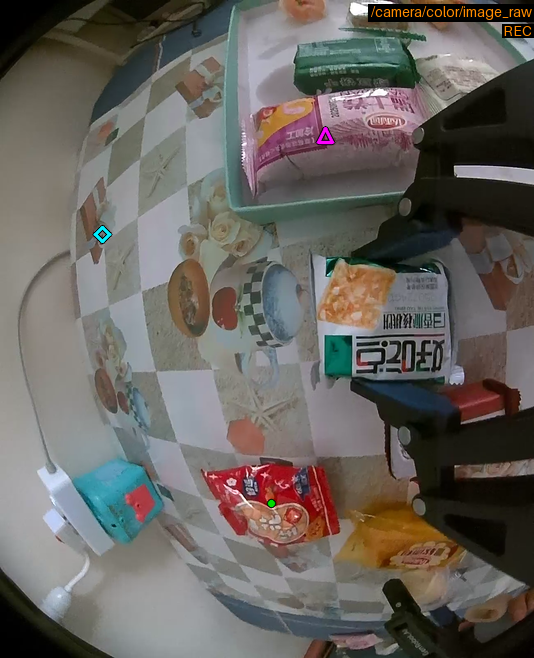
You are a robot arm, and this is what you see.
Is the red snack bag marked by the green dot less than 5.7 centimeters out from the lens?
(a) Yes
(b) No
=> b
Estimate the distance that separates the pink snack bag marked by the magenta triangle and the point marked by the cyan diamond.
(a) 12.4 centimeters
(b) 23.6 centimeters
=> b
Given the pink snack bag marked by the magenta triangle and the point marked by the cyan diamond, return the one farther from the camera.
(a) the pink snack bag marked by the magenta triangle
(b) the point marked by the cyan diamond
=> b
